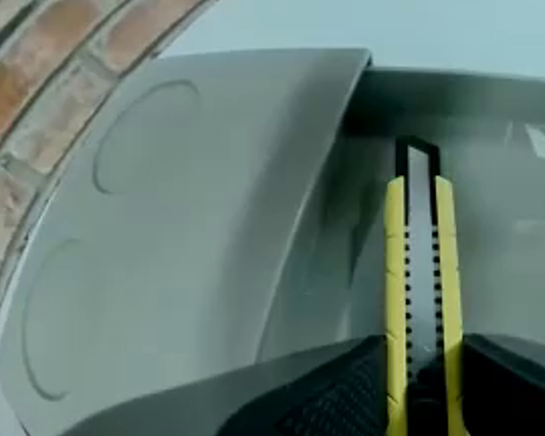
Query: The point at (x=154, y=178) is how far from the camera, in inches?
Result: 6.3
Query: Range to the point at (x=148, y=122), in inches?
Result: 7.4
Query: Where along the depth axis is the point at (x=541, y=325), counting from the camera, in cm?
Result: 8.8
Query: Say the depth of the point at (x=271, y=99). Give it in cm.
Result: 14.7
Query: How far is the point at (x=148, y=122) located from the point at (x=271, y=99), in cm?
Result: 8.3
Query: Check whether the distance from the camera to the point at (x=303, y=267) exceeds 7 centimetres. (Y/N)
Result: Y
